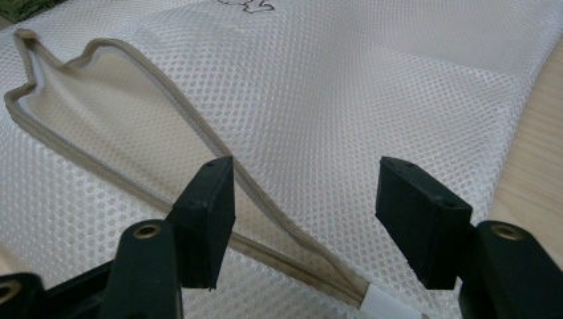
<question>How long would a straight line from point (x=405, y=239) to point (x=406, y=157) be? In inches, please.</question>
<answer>4.2 in</answer>
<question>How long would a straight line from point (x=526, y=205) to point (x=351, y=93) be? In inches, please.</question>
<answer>5.0 in</answer>
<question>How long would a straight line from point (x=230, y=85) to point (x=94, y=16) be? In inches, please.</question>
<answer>8.0 in</answer>
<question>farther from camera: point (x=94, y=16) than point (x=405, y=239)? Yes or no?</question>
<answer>Yes</answer>
